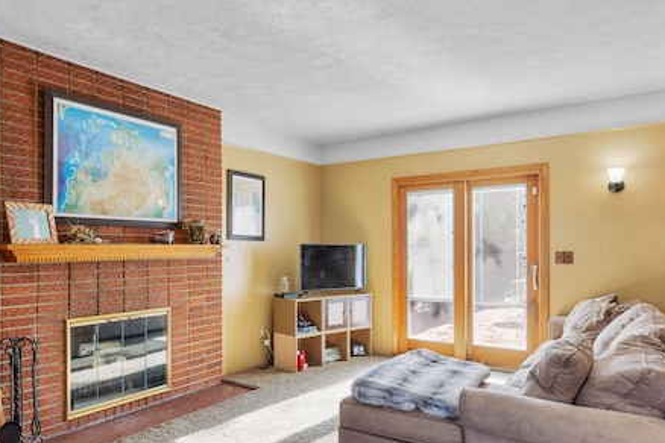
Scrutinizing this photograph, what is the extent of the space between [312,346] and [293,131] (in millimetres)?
2328

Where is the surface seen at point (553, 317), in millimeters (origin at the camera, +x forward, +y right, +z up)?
(4442, 1921, -856)

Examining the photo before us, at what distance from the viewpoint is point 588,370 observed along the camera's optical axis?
2.20m

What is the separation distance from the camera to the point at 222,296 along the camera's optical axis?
452cm

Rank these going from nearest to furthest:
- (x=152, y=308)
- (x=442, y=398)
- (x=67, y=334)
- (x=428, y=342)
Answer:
(x=442, y=398) → (x=67, y=334) → (x=152, y=308) → (x=428, y=342)

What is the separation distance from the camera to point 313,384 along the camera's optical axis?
4.40 metres

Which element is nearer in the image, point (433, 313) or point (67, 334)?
point (67, 334)

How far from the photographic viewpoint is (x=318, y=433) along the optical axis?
322cm

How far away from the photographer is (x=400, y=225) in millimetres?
5642

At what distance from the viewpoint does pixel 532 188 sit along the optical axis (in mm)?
4920

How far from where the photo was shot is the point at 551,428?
79.6 inches

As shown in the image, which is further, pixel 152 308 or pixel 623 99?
pixel 623 99

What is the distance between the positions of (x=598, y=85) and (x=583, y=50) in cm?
87

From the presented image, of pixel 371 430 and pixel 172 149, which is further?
pixel 172 149

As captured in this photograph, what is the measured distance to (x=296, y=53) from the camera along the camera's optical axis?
335 cm

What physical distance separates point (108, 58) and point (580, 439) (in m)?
3.43

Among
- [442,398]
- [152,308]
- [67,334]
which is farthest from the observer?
[152,308]

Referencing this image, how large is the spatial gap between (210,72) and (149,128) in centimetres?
66

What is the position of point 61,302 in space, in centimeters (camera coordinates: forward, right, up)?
(315, -181, -54)

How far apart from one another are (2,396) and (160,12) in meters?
2.43

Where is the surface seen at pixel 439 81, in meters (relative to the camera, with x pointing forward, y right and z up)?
(3.95, 0.80, 1.06)

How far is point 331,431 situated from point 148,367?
1.55m

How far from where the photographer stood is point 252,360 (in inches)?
197
